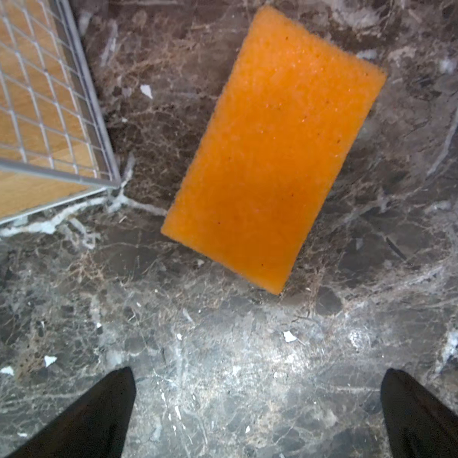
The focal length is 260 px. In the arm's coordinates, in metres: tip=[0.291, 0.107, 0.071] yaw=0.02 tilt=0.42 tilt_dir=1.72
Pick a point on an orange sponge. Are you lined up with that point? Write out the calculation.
Orange sponge: at (300, 91)
Going straight down, the gripper lands at: (258, 320)
Error right in the image ≈ 0.022 m
Error up in the image ≈ 0.116 m
Image right, in the arm's axes = (cos(yaw), sin(yaw)) = (cos(0.02), sin(0.02)) = (1.000, 0.020)
Image up, in the arm's axes = (-sin(yaw), cos(yaw)) = (-0.020, 1.000)
Move = error right * image right + error up * image up = 0.022 * (1.000, 0.020) + 0.116 * (-0.020, 1.000) = (0.020, 0.116) m
Target = tip + move = (0.291, 0.107) + (0.020, 0.116) = (0.311, 0.223) m
Distance to move = sqrt(0.020^2 + 0.116^2) = 0.118 m
Lined up (within 0.02 m)? 0.118 >= 0.02, so no
